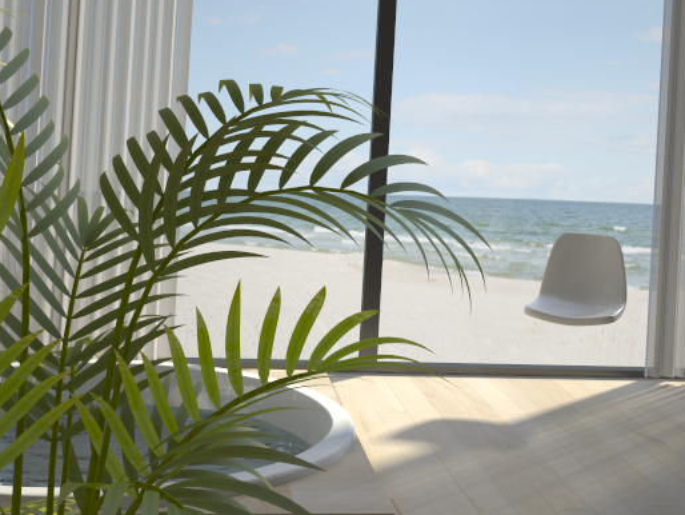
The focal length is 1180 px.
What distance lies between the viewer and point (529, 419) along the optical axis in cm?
459

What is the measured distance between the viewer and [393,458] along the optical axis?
13.1 ft

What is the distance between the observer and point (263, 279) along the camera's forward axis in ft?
51.0

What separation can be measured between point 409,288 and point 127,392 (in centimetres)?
1433

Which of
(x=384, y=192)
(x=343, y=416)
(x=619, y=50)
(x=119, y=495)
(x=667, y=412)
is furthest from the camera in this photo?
(x=619, y=50)

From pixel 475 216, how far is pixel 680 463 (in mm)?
11557

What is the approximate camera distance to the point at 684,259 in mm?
5293

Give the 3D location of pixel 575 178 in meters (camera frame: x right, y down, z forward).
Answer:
(3.06, -1.03, 15.39)

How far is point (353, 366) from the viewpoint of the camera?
136cm

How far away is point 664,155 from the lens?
17.1ft

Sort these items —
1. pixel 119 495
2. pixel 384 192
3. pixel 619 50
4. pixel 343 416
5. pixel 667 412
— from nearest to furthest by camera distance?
pixel 119 495
pixel 384 192
pixel 343 416
pixel 667 412
pixel 619 50

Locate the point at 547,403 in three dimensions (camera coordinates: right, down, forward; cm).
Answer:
(83, 59, 486)

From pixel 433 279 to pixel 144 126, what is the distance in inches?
431

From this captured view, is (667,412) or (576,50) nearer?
(667,412)

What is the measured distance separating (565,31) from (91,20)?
1128 cm

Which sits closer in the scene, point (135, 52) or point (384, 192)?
point (384, 192)

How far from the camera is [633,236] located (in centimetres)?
1538

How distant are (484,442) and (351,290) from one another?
37.5 feet

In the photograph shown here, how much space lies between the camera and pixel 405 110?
15.4 metres

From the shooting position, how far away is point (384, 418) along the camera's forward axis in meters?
4.51

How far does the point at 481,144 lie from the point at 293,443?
1175 centimetres

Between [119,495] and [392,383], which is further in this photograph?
[392,383]

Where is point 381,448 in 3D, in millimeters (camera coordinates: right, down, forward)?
(135, 640, 4104)
